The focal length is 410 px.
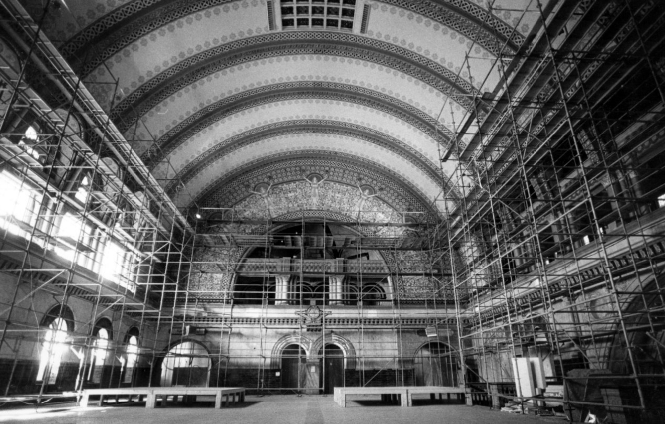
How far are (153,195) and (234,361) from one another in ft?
20.4

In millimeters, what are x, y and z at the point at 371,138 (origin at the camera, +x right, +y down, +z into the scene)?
(1430, -2689, 14789)

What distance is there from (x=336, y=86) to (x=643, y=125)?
329 inches

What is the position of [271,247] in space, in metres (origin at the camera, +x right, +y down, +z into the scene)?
(-2.28, 1.32, 15.09)

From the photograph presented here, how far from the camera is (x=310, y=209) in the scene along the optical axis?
631 inches

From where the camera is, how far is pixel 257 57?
1168cm

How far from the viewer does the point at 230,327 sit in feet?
44.5

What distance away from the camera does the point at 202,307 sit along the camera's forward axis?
47.7 ft

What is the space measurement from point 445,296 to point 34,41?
42.0ft

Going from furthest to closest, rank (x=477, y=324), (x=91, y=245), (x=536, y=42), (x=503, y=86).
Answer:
1. (x=477, y=324)
2. (x=91, y=245)
3. (x=503, y=86)
4. (x=536, y=42)

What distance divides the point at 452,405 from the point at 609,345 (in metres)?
3.33

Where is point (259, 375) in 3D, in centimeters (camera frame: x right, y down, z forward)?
(-242, 540, 1343)

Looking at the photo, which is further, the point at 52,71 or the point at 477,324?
the point at 477,324

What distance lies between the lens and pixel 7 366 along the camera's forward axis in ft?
25.8

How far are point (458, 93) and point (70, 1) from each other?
935 cm

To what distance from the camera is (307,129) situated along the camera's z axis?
14875mm

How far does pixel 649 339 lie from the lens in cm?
700

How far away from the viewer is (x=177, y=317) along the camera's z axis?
47.3 feet

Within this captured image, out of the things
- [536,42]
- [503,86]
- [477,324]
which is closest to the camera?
[536,42]

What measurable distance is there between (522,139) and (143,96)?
10.0m

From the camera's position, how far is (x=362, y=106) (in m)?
13.6

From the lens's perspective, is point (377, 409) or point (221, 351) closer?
point (377, 409)

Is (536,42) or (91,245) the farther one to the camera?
(91,245)
